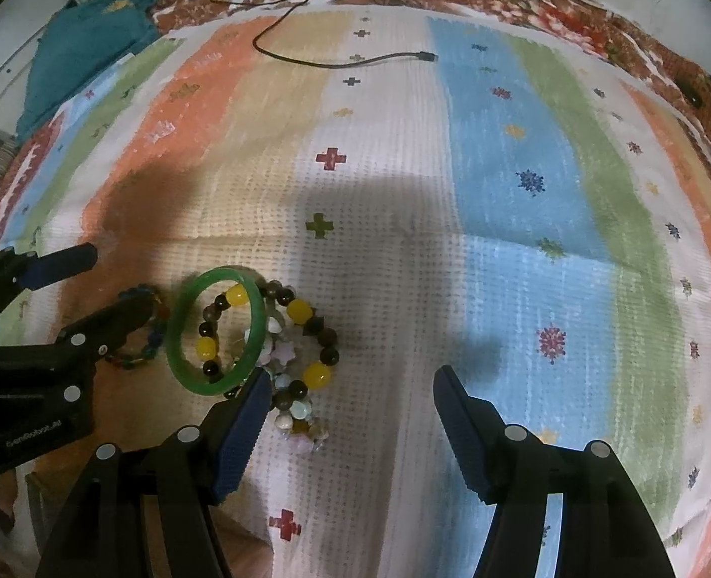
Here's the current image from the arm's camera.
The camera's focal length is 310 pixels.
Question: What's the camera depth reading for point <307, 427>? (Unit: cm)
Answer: 14.3 centimetres.

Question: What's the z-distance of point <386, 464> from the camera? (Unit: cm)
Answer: 13.3 centimetres.

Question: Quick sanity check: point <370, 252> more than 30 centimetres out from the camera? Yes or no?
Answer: No.

